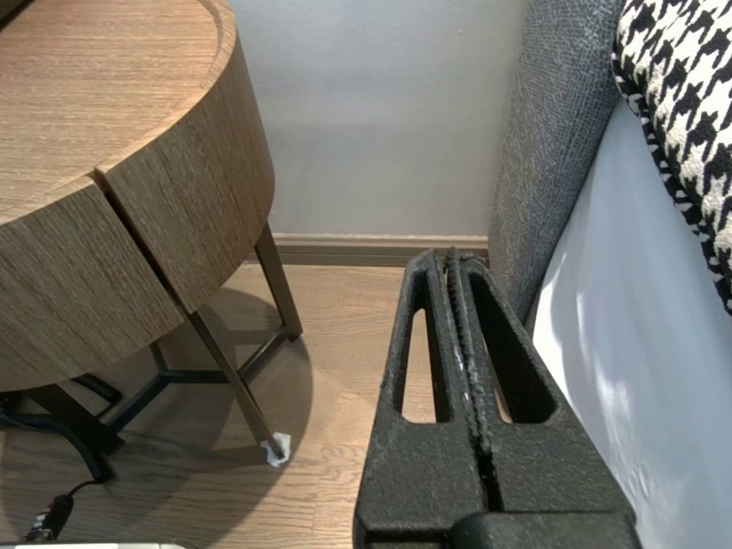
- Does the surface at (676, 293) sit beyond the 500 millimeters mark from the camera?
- Nope
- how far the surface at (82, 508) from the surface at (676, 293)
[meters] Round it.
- Around 0.83 meters.
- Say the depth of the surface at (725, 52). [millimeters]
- Approximately 181 millimeters.
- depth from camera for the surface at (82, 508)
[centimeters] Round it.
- Roughly 73 centimeters from the viewpoint.
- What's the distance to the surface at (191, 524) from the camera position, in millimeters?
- The surface at (191, 524) sits about 693 millimeters away.
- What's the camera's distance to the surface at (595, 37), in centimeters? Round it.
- 30 centimeters or so.
